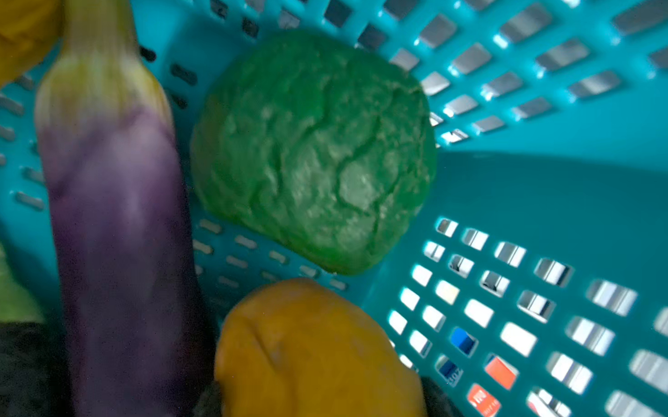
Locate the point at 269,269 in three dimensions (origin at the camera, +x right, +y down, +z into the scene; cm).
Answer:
(-2.8, 2.5, 13.0)

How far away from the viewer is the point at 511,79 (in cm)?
7.9

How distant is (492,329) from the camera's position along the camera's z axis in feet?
0.33

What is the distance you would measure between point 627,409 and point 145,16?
0.550 feet

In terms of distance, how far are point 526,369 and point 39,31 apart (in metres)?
0.16

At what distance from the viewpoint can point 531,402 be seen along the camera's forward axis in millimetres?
87

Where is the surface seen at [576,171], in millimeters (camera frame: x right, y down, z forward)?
(68, -10, 93)

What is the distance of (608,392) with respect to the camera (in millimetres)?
77

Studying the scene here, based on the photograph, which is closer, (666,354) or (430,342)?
(666,354)

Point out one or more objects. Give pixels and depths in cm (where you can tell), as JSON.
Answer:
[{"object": "purple eggplant", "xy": [119, 217], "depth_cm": 7.7}, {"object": "orange-yellow vegetable", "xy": [318, 359]}, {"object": "green vegetable", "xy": [313, 151], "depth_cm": 7.5}]

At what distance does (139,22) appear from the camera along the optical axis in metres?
0.10

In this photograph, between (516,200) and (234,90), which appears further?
(516,200)

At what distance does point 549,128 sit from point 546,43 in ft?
0.09

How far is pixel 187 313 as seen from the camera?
87 millimetres

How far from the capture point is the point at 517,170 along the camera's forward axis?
0.11 metres

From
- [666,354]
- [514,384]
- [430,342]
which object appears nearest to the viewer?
[666,354]

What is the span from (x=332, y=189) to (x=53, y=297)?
0.390 feet

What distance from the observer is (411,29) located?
7.5 cm
